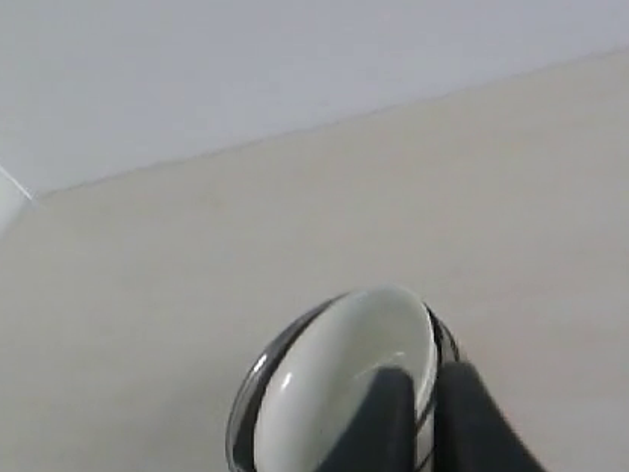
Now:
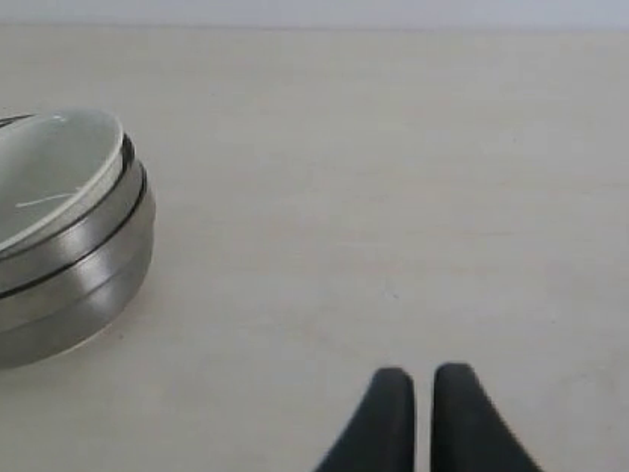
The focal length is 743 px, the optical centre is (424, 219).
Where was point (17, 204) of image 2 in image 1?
[352, 376]
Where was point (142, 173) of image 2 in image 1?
[450, 340]
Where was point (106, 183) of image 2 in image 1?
[430, 373]
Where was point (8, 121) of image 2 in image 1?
[328, 304]
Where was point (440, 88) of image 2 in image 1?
out of view
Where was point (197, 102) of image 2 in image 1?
[454, 200]
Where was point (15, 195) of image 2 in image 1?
[349, 368]
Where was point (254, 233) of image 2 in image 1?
[553, 351]
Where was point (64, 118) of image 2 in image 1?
[371, 297]
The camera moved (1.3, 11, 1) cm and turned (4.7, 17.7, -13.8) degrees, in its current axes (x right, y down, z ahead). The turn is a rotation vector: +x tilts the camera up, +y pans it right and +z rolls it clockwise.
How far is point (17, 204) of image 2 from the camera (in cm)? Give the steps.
In image 1: (352, 376)
Lens distortion: small
With the camera's turn undone = (352, 376) rotated by (-4.7, -17.7, 13.8) degrees = (54, 404)
Shift in y = 404 - 204 = 200 px
Pixels from centre = 404 - 219 = 185 px
Depth = (focal length * move down - pixels from centre * move ahead) / shift = (743 * 11 - 185 * 1) / 200 = (8173 - 185) / 200 = 7988 / 200 = 39.9 cm
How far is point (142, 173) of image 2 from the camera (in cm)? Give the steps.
In image 1: (450, 340)
Lens distortion: small
With the camera's turn undone = (450, 340) rotated by (-4.7, -17.7, 13.8) degrees = (176, 384)
Shift in y = 384 - 173 = 211 px
Pixels from centre = 384 - 219 = 165 px
Depth = (focal length * move down - pixels from centre * move ahead) / shift = (743 * 11 - 165 * 1) / 211 = (8173 - 165) / 211 = 8008 / 211 = 38.0 cm
